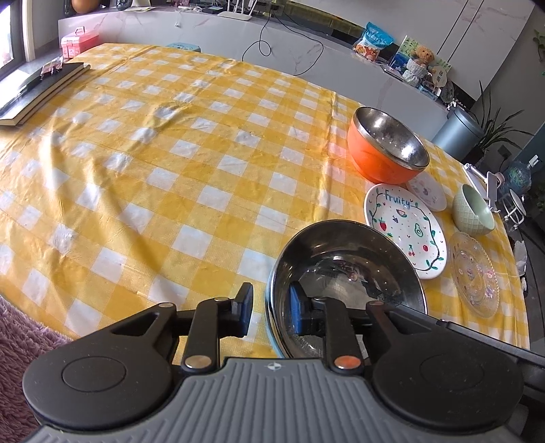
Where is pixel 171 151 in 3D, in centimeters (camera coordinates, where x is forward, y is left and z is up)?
(27.7, 12.1, 9.1)

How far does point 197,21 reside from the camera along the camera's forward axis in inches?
44.03

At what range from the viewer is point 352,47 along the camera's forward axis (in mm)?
1319

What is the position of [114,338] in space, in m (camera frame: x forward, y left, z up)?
(0.062, 0.049, -0.034)

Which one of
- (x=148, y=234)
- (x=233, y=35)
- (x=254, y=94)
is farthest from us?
(x=233, y=35)

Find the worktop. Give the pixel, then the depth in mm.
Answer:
(143, 143), 271 mm

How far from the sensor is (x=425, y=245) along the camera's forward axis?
30.1 cm

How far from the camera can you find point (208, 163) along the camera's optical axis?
0.919 feet

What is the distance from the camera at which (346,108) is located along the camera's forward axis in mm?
465

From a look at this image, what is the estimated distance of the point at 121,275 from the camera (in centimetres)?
18.6

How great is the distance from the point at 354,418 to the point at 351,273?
0.530 feet

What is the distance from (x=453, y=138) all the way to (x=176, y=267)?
165.8 cm

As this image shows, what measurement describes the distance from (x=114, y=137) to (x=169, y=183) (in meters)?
0.119

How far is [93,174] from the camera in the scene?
22.8cm

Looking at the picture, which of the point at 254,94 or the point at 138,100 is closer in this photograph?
the point at 138,100

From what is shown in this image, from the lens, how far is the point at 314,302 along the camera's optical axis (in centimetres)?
10.7

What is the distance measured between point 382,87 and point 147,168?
1528 mm

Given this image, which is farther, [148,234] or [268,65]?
[268,65]
